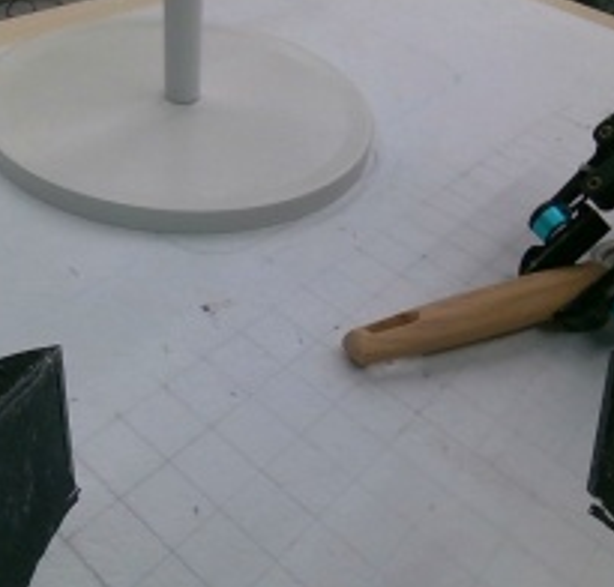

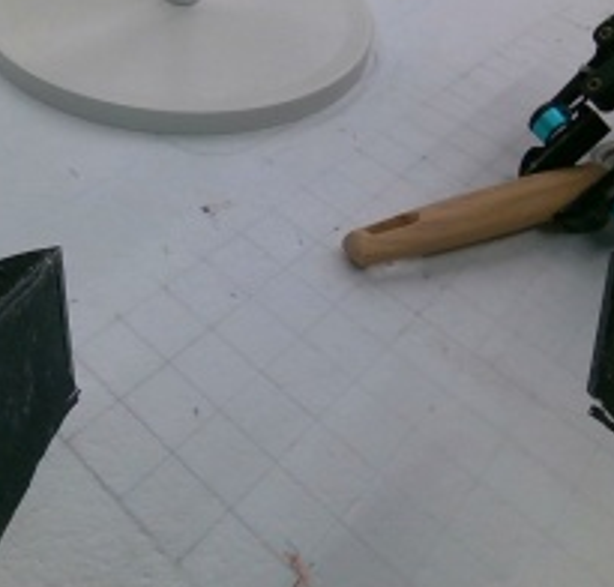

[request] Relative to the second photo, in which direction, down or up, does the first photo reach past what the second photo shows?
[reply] up
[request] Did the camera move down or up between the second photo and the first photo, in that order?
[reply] up
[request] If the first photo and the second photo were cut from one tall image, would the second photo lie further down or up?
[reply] down
